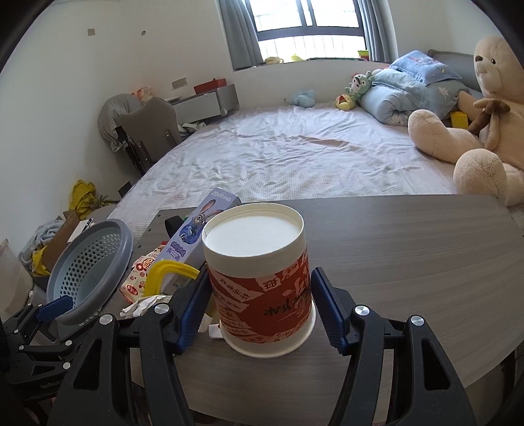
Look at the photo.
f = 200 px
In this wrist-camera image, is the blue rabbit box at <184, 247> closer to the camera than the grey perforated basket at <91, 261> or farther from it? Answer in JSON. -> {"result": "closer"}
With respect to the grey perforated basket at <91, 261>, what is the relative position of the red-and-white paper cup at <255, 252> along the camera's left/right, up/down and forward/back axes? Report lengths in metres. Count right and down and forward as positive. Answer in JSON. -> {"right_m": 0.445, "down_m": -0.095, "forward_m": -0.294}
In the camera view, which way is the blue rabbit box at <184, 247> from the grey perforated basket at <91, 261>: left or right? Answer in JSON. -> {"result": "right"}
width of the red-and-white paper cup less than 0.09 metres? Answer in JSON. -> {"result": true}
